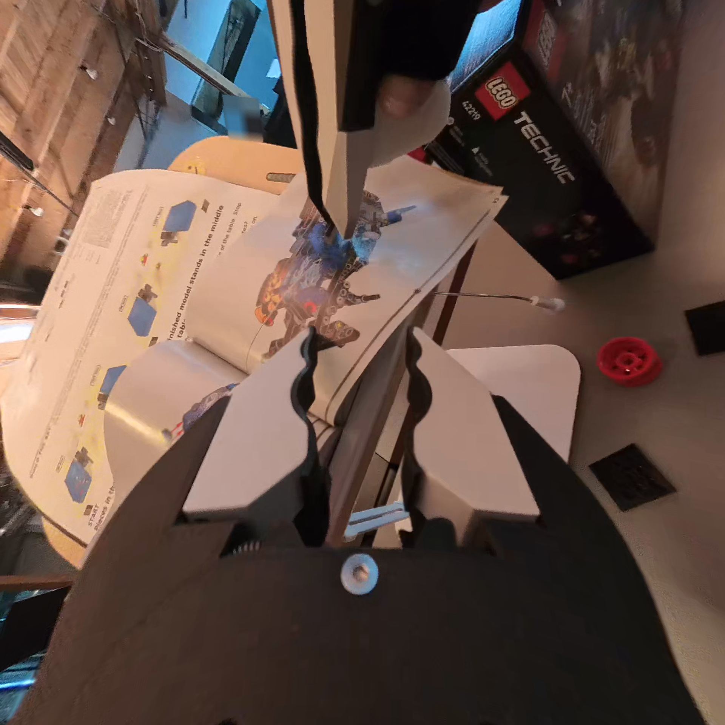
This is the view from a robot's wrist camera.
Operator: In this picture, how far from the camera is the point at (91, 205)?
a) 32.1 centimetres
b) 16.6 centimetres
Robot: a)
Operator: Guess how far the point at (17, 208) is from the lens.
a) 390.0 centimetres
b) 805.9 centimetres
Robot: a)
Operator: Check whether the distance from the camera to the point at (512, 59) exceeds 30 centimetres.
a) No
b) Yes
Robot: a)
